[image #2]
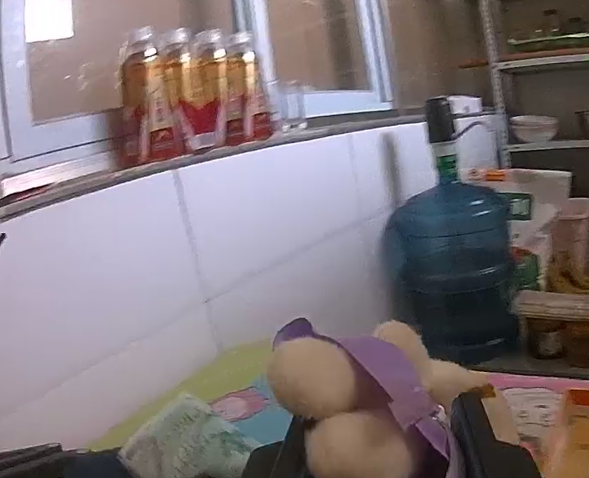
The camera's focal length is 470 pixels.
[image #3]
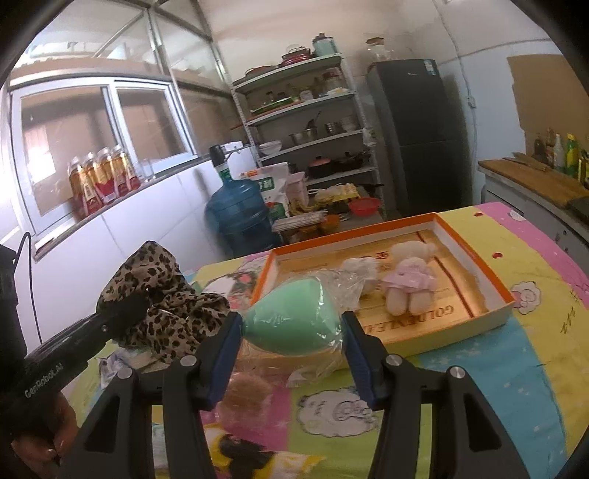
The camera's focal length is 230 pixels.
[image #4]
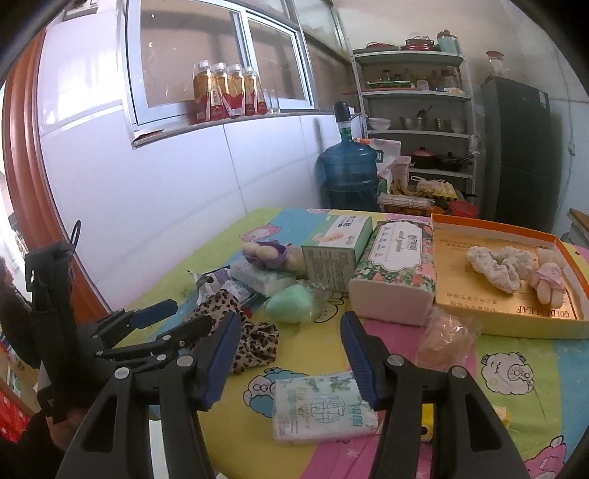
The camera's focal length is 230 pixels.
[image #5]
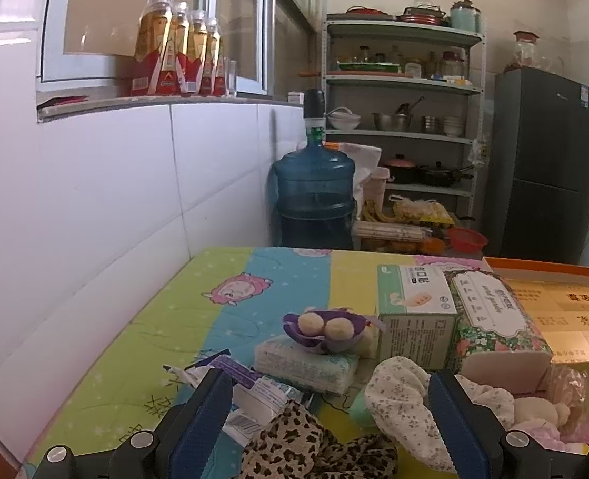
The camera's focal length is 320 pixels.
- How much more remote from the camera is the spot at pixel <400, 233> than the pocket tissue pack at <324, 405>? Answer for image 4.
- 114 millimeters more distance.
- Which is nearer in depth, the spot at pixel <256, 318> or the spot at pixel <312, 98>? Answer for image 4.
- The spot at pixel <256, 318> is nearer.
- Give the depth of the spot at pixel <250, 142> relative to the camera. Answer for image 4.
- 606 millimeters from the camera.
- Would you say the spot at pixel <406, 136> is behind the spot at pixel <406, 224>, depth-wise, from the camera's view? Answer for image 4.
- Yes
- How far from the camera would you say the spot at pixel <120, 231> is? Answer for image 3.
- It's about 542 millimeters away.
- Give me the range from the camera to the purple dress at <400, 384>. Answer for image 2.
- Depth: 93 millimeters.
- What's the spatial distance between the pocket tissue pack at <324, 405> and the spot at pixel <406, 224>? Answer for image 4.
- About 236 millimeters.
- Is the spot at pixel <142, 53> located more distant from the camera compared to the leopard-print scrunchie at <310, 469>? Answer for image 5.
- Yes
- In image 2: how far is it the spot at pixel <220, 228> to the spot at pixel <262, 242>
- Roughly 89 millimeters.
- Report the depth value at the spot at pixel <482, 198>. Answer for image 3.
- The camera is 1060 millimeters from the spot at pixel <482, 198>.
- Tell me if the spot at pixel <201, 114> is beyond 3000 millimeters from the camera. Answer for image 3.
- No
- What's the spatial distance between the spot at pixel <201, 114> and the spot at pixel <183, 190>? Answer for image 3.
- Straight line: 1009 millimeters.
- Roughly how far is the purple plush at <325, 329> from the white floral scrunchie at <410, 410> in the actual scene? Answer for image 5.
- The distance is about 83 millimeters.
